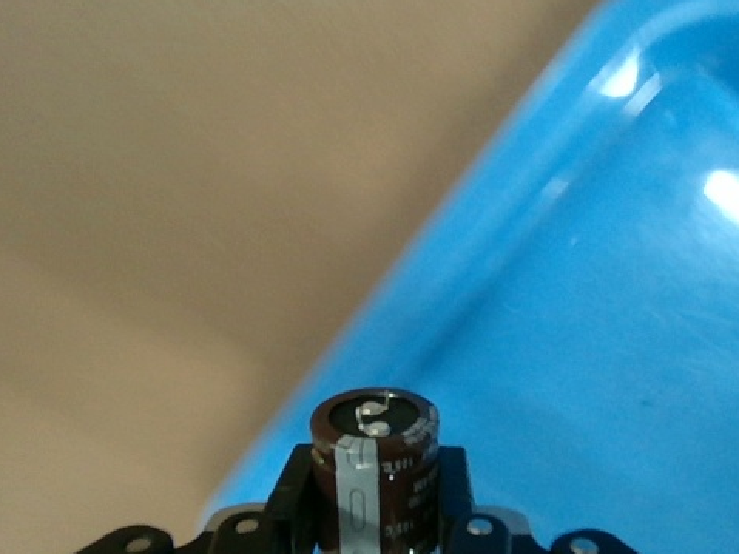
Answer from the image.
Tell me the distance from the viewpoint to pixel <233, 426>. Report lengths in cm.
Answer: 23.8
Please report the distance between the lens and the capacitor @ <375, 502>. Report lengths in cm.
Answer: 12.7
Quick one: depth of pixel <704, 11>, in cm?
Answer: 13.6
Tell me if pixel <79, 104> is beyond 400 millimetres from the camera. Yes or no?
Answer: no
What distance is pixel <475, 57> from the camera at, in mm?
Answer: 180
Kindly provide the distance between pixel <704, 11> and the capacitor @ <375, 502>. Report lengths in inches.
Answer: 5.4
